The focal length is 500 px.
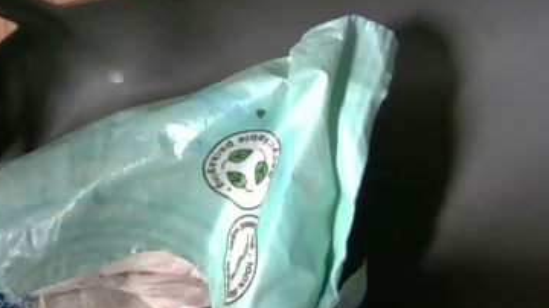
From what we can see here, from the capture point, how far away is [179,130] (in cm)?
9.3

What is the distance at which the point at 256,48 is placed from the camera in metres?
0.102

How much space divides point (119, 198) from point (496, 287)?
0.074m

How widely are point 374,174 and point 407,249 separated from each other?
0.016 m

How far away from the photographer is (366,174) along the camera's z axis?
0.101m

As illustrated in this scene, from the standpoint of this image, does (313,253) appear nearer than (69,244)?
Yes

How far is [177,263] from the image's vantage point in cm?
9.7

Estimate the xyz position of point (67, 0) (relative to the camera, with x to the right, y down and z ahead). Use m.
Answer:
(-0.043, -0.032, 0.101)

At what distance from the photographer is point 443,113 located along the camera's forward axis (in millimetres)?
96

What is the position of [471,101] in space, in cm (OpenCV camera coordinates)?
(3.7, -1.0, 9.4)

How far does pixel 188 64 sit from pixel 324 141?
0.140 feet

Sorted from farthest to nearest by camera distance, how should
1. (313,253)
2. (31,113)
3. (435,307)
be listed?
(31,113) > (435,307) > (313,253)

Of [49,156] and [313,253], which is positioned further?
[49,156]

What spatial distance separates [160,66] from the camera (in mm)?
109

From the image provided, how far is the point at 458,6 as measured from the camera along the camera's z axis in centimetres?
9.1

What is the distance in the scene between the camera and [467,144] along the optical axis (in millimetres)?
95

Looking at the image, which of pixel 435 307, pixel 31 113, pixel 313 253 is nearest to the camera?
pixel 313 253

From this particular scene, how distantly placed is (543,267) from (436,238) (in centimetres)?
1.9

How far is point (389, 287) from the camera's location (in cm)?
10.0

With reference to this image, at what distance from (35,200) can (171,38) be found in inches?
1.74

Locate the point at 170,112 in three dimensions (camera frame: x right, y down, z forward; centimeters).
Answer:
(-2.0, -0.8, 9.4)

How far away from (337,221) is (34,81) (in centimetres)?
8.4

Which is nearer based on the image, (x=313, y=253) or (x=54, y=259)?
(x=313, y=253)
